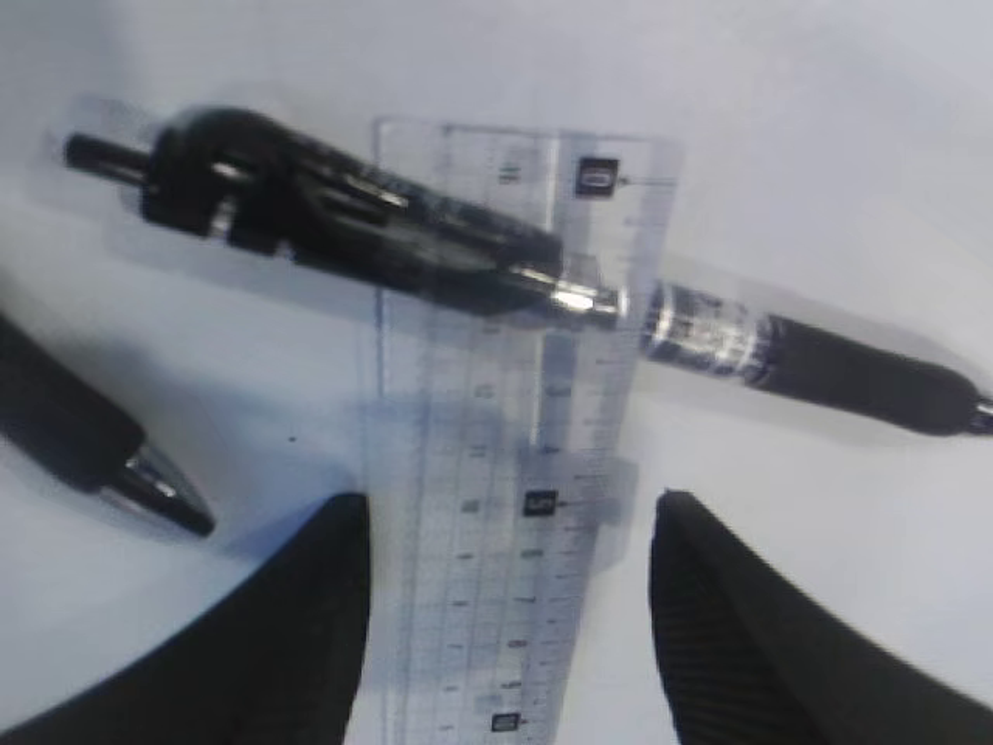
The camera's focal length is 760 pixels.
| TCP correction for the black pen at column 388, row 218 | 0.6 inches left, then 2.1 inches up |
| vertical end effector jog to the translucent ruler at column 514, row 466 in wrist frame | 0.5 inches up |
